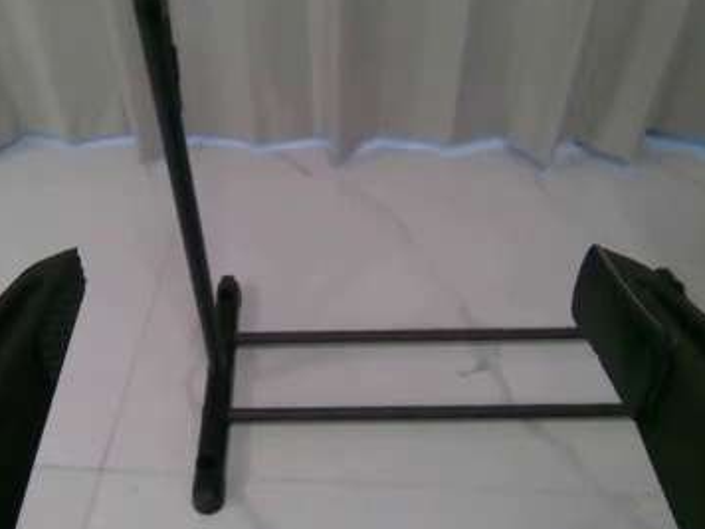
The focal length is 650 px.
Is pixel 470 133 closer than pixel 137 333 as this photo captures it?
No

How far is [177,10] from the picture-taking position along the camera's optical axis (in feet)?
4.032

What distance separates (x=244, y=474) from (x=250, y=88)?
31.82 inches

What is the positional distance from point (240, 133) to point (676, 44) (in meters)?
0.847

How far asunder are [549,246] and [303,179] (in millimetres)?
490

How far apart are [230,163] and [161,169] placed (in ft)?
0.482

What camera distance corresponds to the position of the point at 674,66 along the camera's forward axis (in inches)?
51.07

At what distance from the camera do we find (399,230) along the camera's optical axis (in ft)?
4.018

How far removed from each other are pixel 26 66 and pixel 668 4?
4.029 feet

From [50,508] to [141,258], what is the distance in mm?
483

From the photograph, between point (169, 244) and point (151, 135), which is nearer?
point (169, 244)

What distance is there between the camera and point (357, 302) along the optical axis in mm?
1083

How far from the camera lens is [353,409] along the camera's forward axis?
909 mm

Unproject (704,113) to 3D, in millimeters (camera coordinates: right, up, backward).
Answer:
(699, 300, -1383)

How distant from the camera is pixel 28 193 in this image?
1.259 m

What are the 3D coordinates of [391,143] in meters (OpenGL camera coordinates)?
(0.080, 0.259, -1.419)

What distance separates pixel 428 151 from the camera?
1415mm

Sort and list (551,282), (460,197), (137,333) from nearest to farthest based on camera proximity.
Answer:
(137,333)
(551,282)
(460,197)

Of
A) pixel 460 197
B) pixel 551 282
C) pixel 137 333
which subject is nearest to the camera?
pixel 137 333

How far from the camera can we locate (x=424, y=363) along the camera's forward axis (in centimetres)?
99.1

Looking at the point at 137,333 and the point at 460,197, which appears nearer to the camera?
the point at 137,333

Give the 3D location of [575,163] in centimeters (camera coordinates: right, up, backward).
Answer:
(45.5, 20.7, -139.6)

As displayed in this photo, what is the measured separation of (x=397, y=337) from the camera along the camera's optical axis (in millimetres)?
1009
